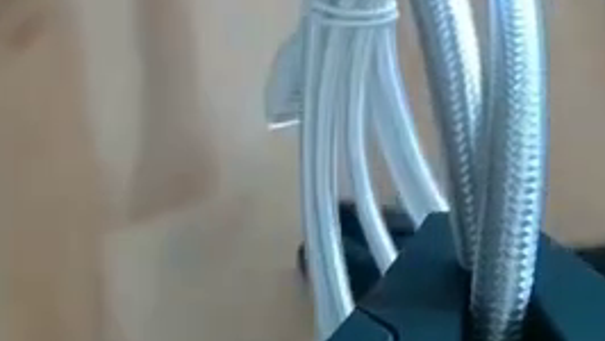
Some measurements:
- measured distance the surface at (289, 203) to the surface at (521, 298): 0.177 metres
- more remote of the surface at (551, 139) and the surface at (119, 94): The surface at (119, 94)
- farther from camera (the surface at (437, 273) vs the surface at (194, 153)): The surface at (194, 153)
- d(the surface at (551, 139), the surface at (119, 94)): 0.160 metres
- nearest to cam (the surface at (521, 298)|the surface at (289, 203)): The surface at (521, 298)
- the surface at (453, 148) camera depth: 0.083 metres
